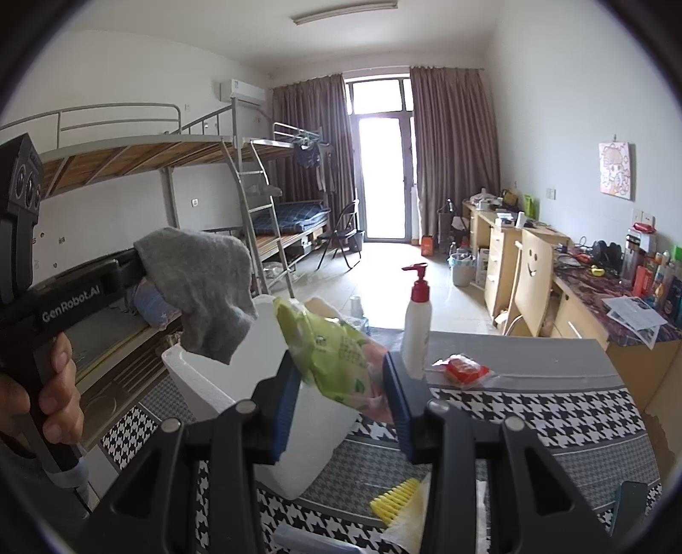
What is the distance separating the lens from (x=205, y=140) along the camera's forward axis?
4.595ft

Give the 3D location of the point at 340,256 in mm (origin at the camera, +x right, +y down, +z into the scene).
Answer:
(-12, -445, 3476)

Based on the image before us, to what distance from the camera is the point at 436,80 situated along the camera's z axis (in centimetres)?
256.7

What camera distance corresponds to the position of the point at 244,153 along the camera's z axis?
2.086m

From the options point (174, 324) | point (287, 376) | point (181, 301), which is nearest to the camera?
point (287, 376)

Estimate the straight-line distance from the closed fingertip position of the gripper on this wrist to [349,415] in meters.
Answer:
0.212

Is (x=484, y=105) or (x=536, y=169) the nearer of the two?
(x=536, y=169)

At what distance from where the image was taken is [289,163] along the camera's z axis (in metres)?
3.699

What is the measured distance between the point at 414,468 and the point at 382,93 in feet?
13.848

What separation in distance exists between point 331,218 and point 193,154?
2317mm

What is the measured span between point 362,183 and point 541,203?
2.576 metres

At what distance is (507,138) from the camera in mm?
2301

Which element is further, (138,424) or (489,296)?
(489,296)

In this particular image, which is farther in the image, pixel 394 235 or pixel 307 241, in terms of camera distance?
pixel 394 235

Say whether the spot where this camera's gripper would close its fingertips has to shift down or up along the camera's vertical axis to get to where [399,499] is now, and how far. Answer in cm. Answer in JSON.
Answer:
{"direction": "down", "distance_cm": 18.1}

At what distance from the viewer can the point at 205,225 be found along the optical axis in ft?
8.723

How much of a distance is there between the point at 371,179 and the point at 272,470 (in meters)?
3.934

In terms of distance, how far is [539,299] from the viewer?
870 mm

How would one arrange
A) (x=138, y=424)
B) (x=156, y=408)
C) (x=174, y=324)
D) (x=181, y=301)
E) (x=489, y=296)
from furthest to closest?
1. (x=489, y=296)
2. (x=174, y=324)
3. (x=156, y=408)
4. (x=138, y=424)
5. (x=181, y=301)

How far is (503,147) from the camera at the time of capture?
8.218 feet

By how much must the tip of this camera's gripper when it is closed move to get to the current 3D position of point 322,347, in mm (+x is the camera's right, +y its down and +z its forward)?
(-9, -14, -26)

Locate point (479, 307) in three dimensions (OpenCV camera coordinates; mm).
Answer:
(1199, 147, 2046)

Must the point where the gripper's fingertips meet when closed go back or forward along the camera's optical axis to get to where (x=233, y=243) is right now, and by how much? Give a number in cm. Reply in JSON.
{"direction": "forward", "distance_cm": 4.0}

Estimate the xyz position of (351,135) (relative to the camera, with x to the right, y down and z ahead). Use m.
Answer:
(0.134, -2.208, 3.275)

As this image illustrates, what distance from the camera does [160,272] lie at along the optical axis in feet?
0.404

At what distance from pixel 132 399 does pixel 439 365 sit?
165.8cm

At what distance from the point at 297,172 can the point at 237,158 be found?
2129 millimetres
